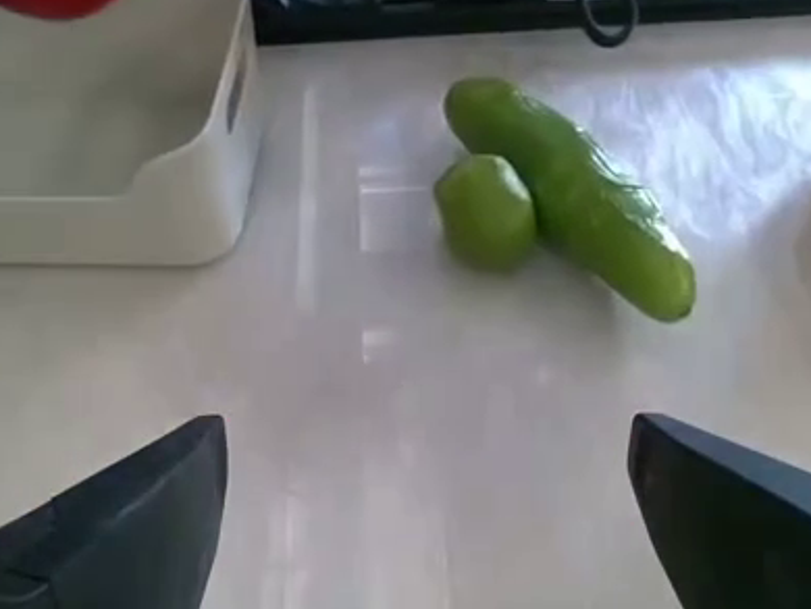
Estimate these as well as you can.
If the left and right halves of the photo were swapped, would the cucumber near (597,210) end up in the left half? -> yes
Right or left: which direction should I push the cucumber to widen its gap from the photo's centre line? -> right
